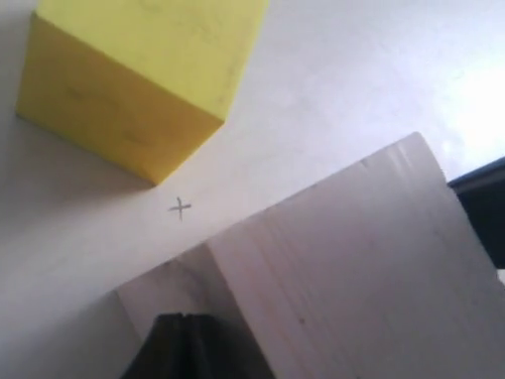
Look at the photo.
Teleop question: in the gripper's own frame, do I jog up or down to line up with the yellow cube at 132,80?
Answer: up
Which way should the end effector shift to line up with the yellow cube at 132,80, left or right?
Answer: left
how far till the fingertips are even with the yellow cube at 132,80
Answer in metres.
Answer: 0.041 m
